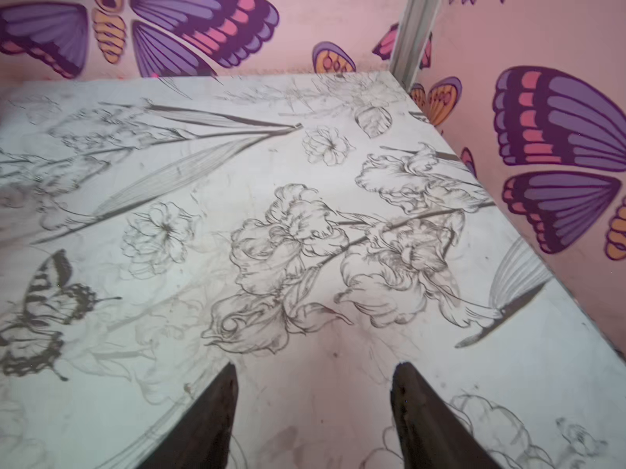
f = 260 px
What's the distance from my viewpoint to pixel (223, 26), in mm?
347 mm
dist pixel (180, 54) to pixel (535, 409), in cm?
49.0 cm
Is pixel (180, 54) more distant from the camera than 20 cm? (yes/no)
Yes
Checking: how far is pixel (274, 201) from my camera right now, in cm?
23.0 cm
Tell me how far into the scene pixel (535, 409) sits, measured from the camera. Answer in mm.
152 mm
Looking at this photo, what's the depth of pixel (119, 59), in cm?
34.8 cm
